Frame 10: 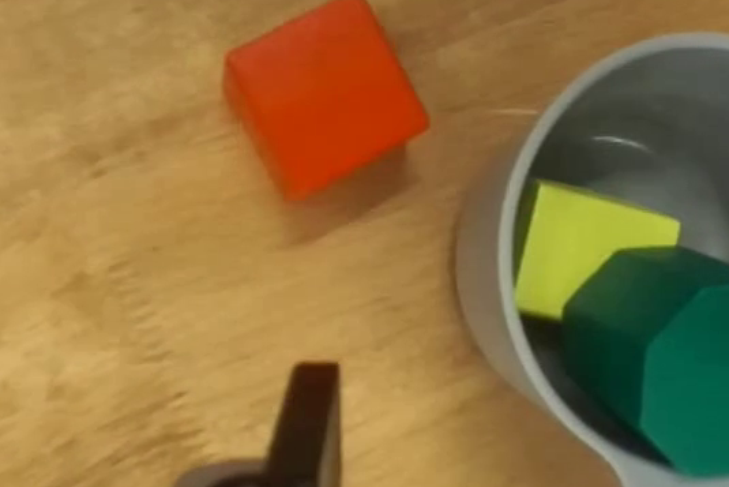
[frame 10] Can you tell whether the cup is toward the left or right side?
Right.
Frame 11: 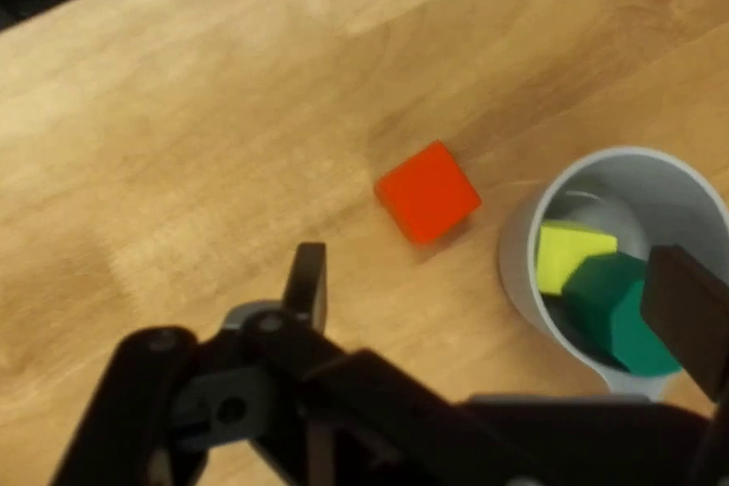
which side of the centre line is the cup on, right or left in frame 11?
Right.
